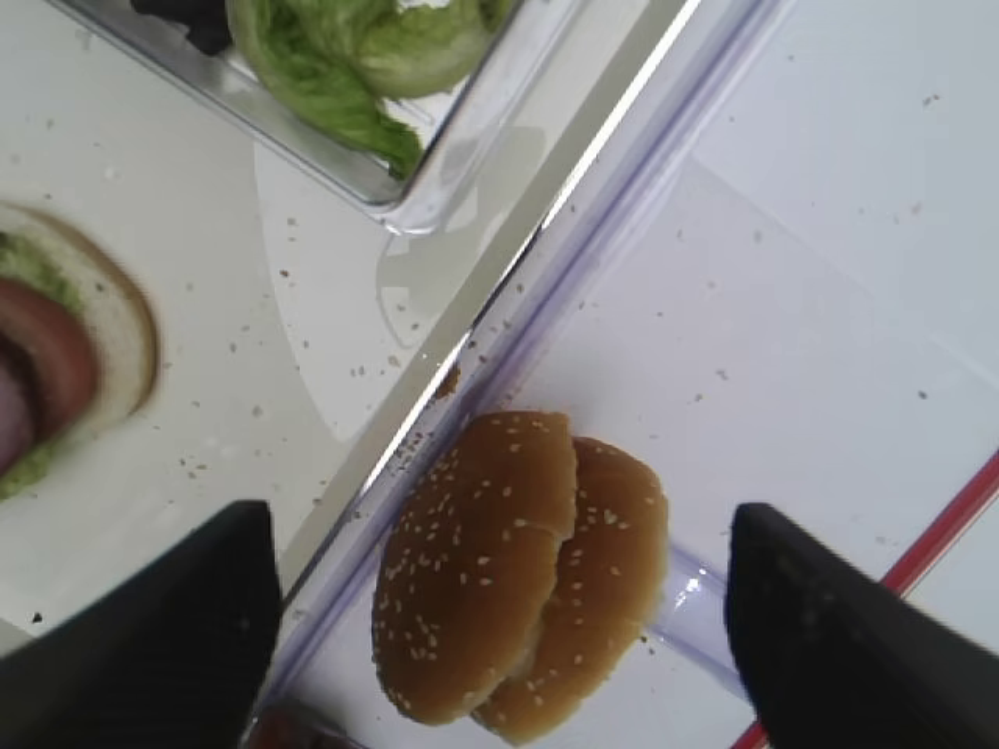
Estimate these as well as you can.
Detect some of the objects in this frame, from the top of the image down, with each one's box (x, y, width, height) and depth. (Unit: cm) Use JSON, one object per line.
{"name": "green lettuce", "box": [233, 0, 190, 178], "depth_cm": 22.6}
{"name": "green lettuce", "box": [354, 0, 139, 98], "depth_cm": 23.1}
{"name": "metal tray", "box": [50, 0, 535, 234], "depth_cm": 19.7}
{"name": "green lettuce", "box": [0, 233, 83, 84], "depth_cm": 24.3}
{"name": "sesame seed bun", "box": [373, 412, 203, 312], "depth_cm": 18.7}
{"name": "sesame seed bun", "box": [475, 438, 193, 306], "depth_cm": 19.9}
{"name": "green lettuce", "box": [0, 443, 56, 58], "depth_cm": 25.3}

